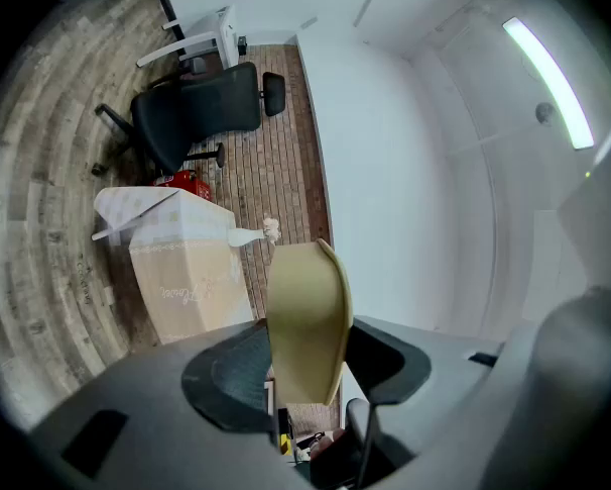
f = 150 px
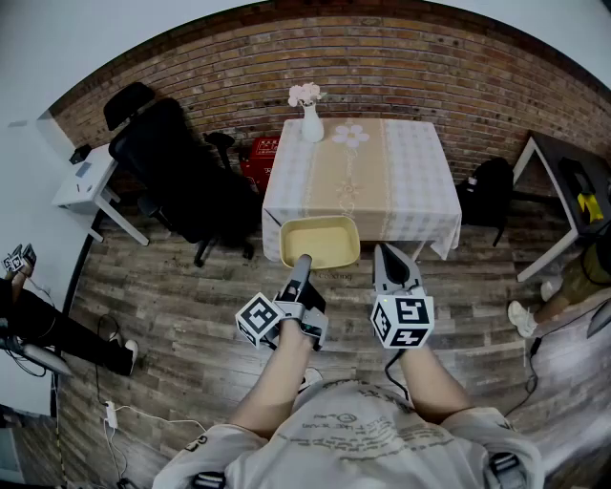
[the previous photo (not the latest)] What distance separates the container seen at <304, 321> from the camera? 9.2 centimetres.
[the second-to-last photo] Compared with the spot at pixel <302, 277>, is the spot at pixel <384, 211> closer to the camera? No.
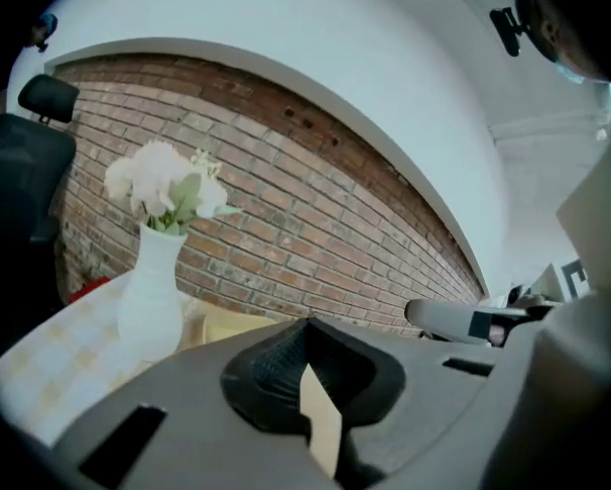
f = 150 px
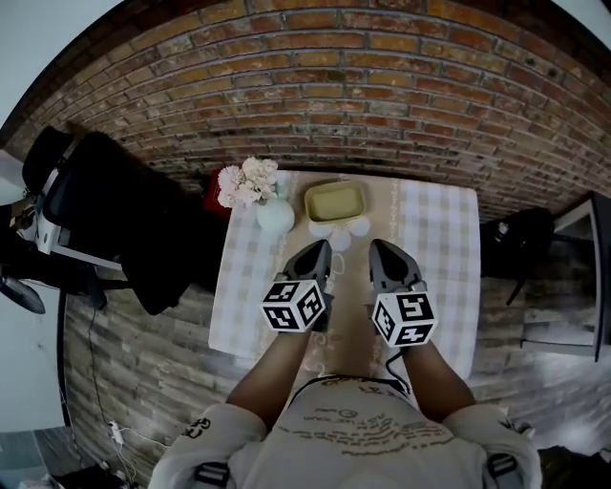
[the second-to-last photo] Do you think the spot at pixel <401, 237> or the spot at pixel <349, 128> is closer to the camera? The spot at pixel <349, 128>.
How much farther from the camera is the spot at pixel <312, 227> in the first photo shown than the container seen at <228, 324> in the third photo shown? 94.3 centimetres.
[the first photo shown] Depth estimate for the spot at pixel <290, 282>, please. 9.7 centimetres.
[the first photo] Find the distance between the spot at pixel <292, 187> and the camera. 120.4 centimetres.
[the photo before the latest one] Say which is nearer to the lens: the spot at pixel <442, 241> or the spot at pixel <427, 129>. The spot at pixel <427, 129>.
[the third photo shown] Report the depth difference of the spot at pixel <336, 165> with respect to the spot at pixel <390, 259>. -15.7 centimetres.
